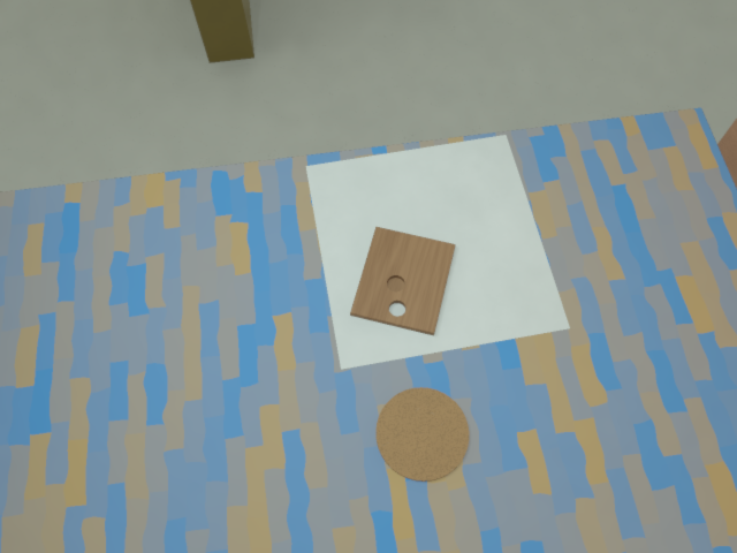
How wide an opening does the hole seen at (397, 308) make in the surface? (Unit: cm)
2.0cm
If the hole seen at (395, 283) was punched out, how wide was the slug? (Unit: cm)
2.1cm
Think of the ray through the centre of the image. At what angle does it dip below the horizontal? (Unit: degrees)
64°
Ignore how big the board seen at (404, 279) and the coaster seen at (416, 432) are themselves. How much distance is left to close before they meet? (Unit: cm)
6.2cm
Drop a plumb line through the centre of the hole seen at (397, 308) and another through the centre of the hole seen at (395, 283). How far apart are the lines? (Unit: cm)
3.1cm
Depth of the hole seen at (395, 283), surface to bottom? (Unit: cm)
0.7cm
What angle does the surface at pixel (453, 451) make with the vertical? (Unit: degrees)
90°
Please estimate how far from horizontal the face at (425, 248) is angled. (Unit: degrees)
0°
